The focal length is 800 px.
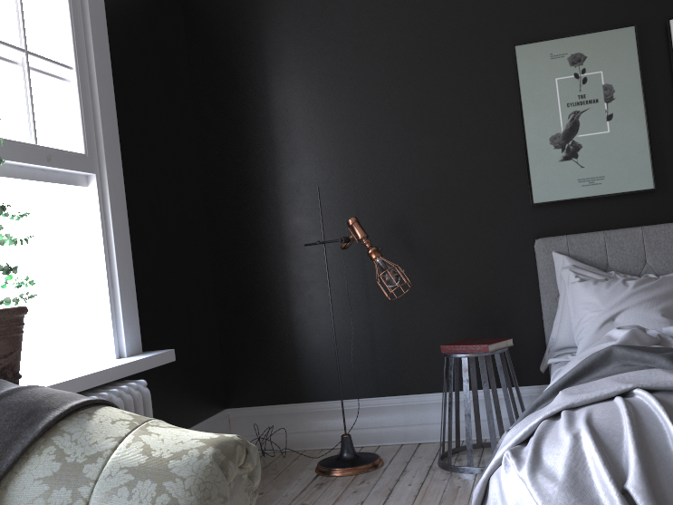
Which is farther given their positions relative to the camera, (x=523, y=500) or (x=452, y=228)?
(x=452, y=228)

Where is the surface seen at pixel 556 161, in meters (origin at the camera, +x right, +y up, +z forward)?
(1.44, 0.59, 5.23)

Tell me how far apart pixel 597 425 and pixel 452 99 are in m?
3.14

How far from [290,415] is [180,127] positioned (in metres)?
2.18

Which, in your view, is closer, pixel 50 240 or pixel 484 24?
pixel 50 240

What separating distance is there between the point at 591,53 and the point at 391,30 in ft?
4.43

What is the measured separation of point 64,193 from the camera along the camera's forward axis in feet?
14.6

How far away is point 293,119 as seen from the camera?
5.73 meters

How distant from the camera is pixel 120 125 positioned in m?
4.83

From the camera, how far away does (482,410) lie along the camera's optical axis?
17.7ft

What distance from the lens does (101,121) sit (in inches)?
172

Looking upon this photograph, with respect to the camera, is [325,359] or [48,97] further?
[325,359]

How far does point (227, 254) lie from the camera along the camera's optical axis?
5.86 m

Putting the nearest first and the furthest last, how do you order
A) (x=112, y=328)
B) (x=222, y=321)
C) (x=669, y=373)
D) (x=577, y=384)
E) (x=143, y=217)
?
(x=669, y=373)
(x=577, y=384)
(x=112, y=328)
(x=143, y=217)
(x=222, y=321)

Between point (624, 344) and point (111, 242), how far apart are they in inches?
105

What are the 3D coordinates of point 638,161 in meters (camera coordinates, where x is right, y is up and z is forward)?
(1.94, 0.58, 5.11)

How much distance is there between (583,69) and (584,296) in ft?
5.04

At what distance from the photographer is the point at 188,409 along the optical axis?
529 cm

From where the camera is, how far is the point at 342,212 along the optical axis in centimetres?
564

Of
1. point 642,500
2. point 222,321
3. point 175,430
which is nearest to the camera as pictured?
point 175,430

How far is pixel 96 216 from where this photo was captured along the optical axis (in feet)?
14.1

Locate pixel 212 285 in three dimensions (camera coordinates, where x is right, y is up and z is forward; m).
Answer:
(-0.91, -0.24, 5.89)

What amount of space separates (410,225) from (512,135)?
0.91 m
